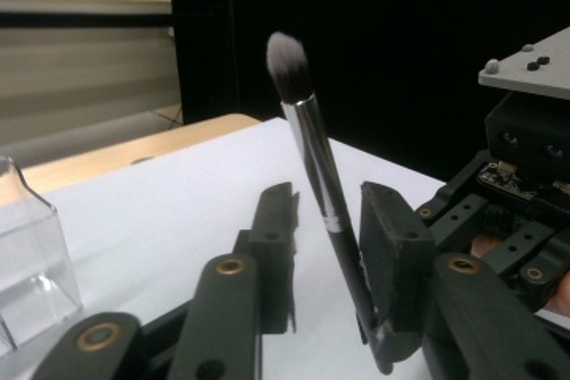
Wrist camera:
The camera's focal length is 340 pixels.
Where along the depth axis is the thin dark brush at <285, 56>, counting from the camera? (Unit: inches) 2.7 inches
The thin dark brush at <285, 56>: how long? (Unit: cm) 1.4 centimetres
